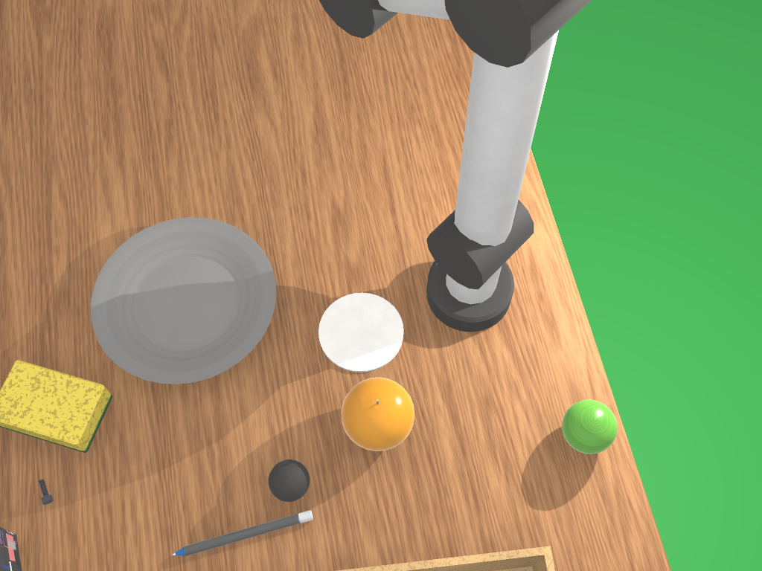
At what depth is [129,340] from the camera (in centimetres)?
96.8

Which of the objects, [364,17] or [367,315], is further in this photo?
[367,315]

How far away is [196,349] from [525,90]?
1.671 feet

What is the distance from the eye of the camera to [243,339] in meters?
0.964

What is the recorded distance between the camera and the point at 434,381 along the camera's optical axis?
0.956 meters

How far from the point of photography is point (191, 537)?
88.2 cm

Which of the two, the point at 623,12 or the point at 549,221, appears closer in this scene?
the point at 549,221

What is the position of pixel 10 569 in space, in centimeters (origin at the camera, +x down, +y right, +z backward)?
(27.8, -36.2, -83.8)

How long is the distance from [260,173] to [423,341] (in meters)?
0.304

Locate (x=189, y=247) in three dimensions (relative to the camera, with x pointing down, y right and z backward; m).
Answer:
(-0.045, -0.229, -1.023)

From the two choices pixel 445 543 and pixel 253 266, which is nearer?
pixel 445 543

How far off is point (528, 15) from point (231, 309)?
56.2 cm

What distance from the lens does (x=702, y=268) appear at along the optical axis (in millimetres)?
1862

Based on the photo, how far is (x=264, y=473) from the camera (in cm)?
91.1

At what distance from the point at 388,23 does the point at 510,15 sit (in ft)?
2.211

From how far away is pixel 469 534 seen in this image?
88.2cm

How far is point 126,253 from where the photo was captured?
3.314 feet

